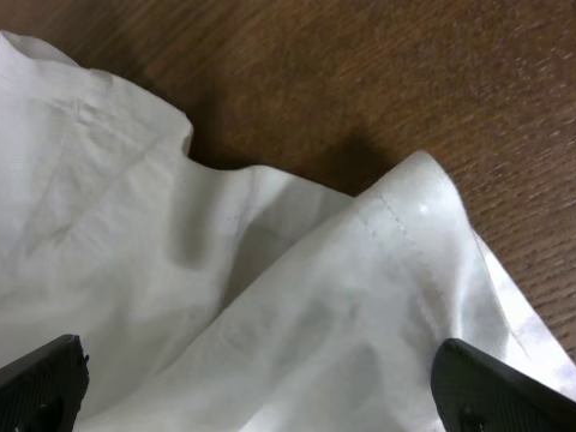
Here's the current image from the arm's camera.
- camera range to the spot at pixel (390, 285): 11 cm
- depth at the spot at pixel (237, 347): 12 cm
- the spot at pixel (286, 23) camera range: 13 cm
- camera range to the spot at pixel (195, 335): 14 cm
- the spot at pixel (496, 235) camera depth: 11 cm
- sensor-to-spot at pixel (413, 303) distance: 11 cm
